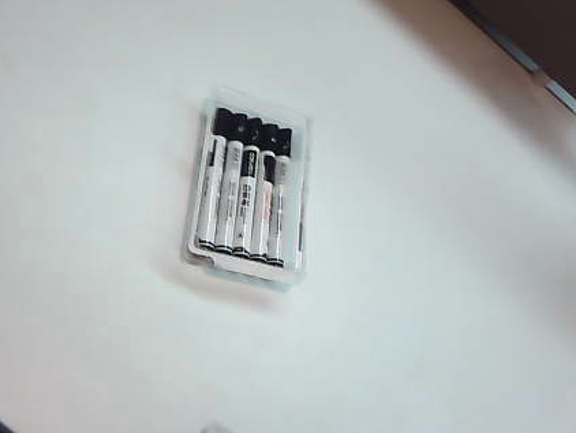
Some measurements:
Question: depth from camera for the spot at pixel (466, 317)
Use inches. Tell me briefly.
Answer: About 23.6 inches.

Question: How far would I have to move to get from the spot at pixel (378, 217) to the spot at pixel (292, 196) in a straight line (inches)? Tell me briefly.
Answer: About 4.0 inches, straight-line.

Question: Could you estimate how far the spot at pixel (565, 323) is from the camera (inches)? Tell me briefly.
Answer: 25.9 inches.

Question: Let me know the depth of the spot at pixel (53, 414). Use inches. Tell me briefly.
Answer: Depth: 16.1 inches.

Question: Could you estimate how far the spot at pixel (292, 196) is from the camera (inches)? Answer in a sentence.
Answer: The depth is 21.6 inches.

Question: Distance between the spot at pixel (466, 317) and the spot at pixel (53, 414) please
Use inches. Tell me briefly.
Answer: Just about 14.9 inches.

Question: Find the distance between the spot at pixel (565, 323) and the spot at pixel (423, 93). Use inches. Tell me briefly.
Answer: Just about 11.3 inches.

Question: What's the distance to the spot at pixel (378, 217) from the camera position (inches)? Answer in a sentence.
Answer: Its depth is about 23.7 inches.

